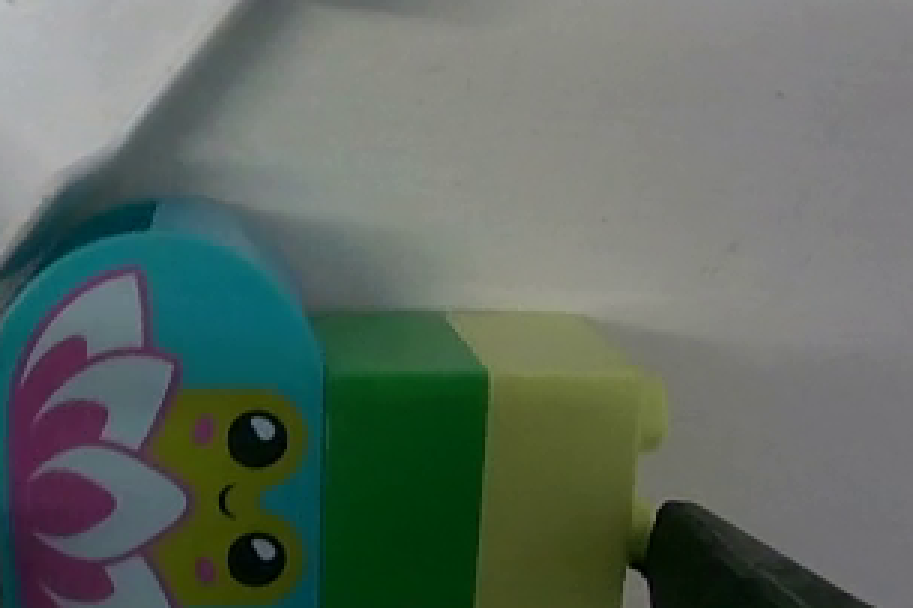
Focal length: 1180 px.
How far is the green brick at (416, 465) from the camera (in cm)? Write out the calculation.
True size ≈ 1.9 cm
Edges: (324, 465), (483, 465)
Size in pixels = 483 − 324 = 159 px
Depth = focal length × true size / size in pixels = 1180 × 1.9 / 159 = 14.1 cm
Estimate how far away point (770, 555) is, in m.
0.124
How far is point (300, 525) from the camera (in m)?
0.136
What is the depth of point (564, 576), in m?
0.144
